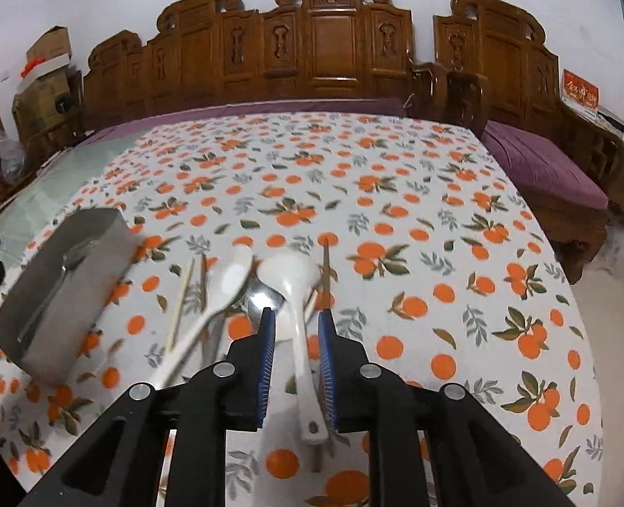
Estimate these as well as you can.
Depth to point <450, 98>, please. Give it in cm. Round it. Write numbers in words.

sixty-nine centimetres

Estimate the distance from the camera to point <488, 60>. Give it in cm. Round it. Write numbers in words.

eighty-two centimetres

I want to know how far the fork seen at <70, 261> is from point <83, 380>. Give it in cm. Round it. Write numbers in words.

eighteen centimetres

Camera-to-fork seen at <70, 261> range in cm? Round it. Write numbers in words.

twenty-six centimetres

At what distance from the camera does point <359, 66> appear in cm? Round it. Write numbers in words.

ninety-nine centimetres

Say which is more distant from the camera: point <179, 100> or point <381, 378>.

point <179, 100>

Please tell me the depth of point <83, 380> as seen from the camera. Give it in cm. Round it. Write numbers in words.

sixteen centimetres

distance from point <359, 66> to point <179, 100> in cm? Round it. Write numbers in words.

ninety-four centimetres

